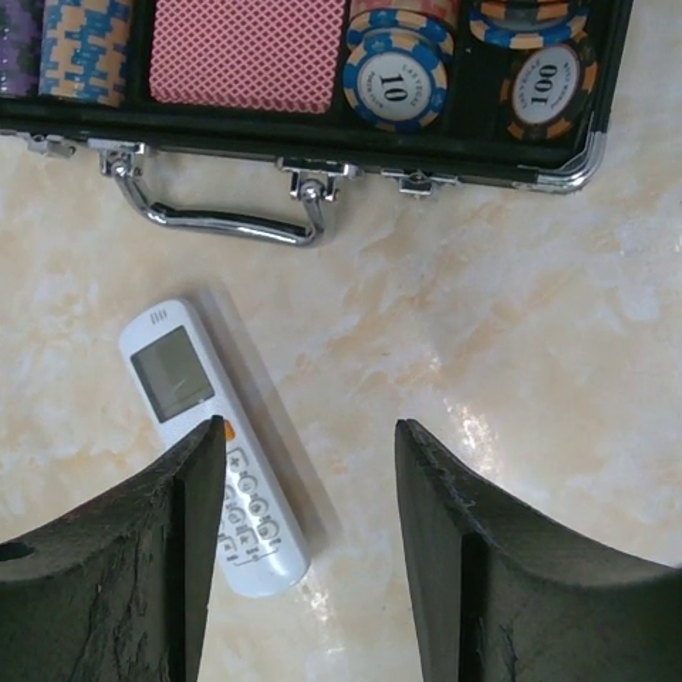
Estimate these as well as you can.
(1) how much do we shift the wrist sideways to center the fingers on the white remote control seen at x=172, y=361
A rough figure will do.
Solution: left by 68 millimetres
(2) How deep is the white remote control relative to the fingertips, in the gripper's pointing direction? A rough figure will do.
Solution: approx. 100 millimetres
